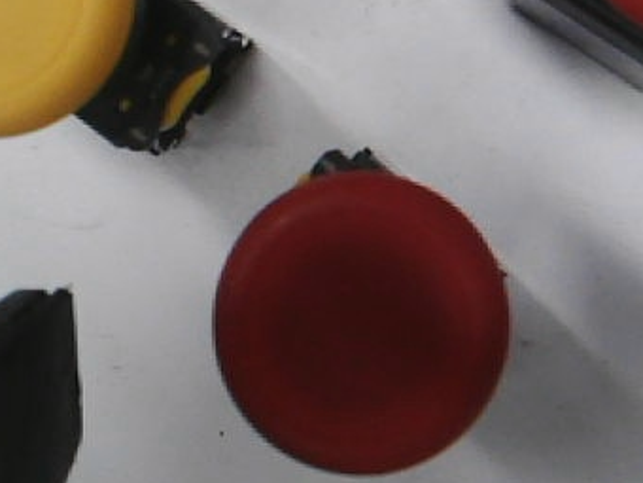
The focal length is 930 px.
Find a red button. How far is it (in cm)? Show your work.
Position in the image: (364, 311)
Edges: (361, 173), (361, 472)
Size in pixels = 472 − 173 = 299 px
Actual size ≈ 3.8 cm
Distance from the camera = focal length × actual size / size in pixels = 930 × 3.8 / 299 = 11.8 cm
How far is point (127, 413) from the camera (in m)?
0.20
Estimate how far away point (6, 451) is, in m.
0.09
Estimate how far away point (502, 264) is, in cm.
19.0
